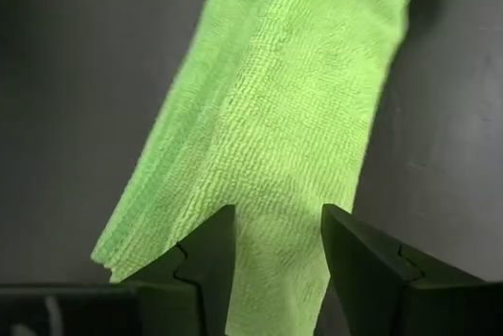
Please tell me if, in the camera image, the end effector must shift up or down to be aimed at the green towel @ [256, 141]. Up.
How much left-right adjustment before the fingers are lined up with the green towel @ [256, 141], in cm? Left 0.8 cm.
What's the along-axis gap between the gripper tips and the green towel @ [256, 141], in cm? 2.4 cm.
